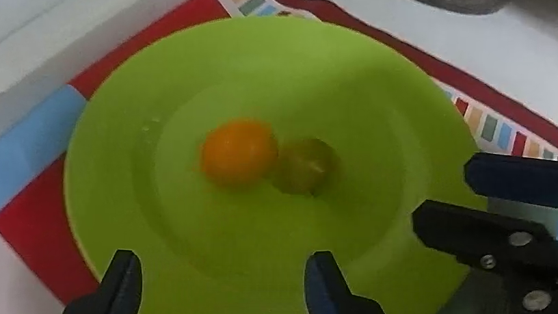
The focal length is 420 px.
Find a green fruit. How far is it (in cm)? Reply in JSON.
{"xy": [305, 167], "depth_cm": 19.7}
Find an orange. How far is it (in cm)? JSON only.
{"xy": [241, 148], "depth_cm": 19.9}
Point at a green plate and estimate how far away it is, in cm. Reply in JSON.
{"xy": [221, 256], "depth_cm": 18.6}
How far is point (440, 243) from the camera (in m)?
0.133
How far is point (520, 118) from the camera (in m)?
0.244
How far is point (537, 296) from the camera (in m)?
0.077
